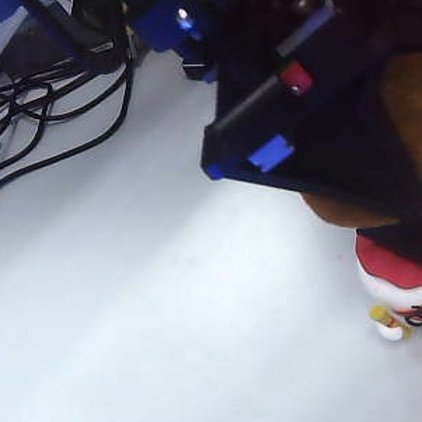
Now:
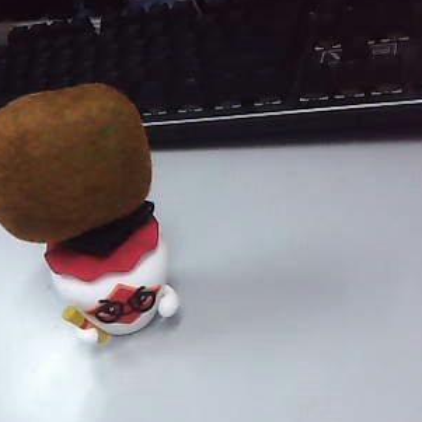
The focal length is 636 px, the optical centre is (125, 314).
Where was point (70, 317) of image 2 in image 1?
[379, 317]
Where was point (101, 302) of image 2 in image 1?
[415, 307]
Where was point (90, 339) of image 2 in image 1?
[392, 336]
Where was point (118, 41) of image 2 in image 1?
out of view
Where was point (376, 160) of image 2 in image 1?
out of view
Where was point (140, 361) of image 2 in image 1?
out of view
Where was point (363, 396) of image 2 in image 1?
out of view
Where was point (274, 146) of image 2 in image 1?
out of view
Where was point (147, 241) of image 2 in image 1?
out of view
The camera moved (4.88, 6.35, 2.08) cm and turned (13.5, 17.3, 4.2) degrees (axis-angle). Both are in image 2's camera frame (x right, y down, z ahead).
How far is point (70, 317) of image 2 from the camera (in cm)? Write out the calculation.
Same point in image 1: (379, 317)
Lens distortion: small
With the camera's turn undone = (379, 317) rotated by (-13.5, -17.3, -4.2) degrees = (183, 454)
Disparity in y = 454 − 317 = 137 px
Pixels from centre = 454 − 314 = 140 px
Depth = (focal length × move down − pixels from centre × move ahead) / disparity = (636 × 6.35 − 140 × 2.08) / 137 = (4038.6 − 291.2) / 137 = 3747.4 / 137 = 27.4 cm
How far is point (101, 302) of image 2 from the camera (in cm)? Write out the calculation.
Same point in image 1: (415, 307)
Lens distortion: small
With the camera's turn undone = (415, 307) rotated by (-13.5, -17.3, -4.2) degrees = (213, 441)
Disparity in y = 441 − 302 = 139 px
Pixels from centre = 441 − 314 = 127 px
Depth = (focal length × move down − pixels from centre × move ahead) / disparity = (636 × 6.35 − 127 × 2.08) / 139 = (4038.6 − 264.16) / 139 = 3774.44 / 139 = 27.2 cm
